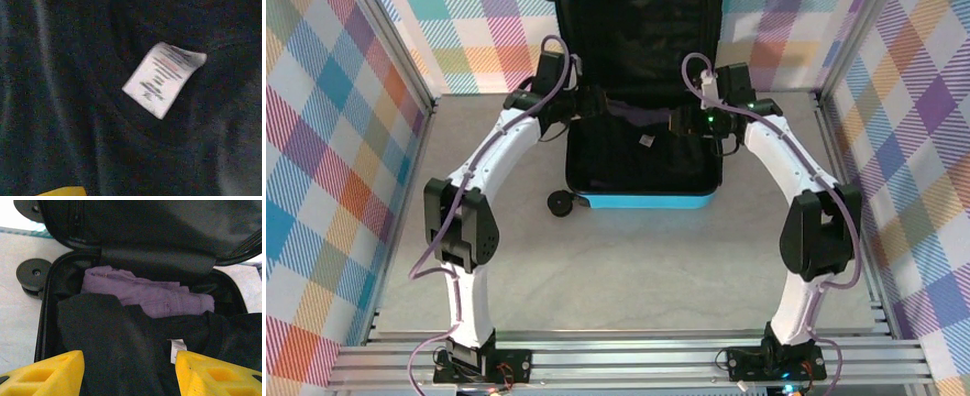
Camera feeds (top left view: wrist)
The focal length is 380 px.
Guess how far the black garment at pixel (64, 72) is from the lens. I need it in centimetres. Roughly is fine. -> 24 centimetres
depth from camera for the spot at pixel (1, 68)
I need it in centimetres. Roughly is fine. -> 27 centimetres
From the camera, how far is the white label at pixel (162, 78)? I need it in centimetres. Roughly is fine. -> 22 centimetres
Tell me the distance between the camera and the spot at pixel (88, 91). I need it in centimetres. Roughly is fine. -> 24 centimetres
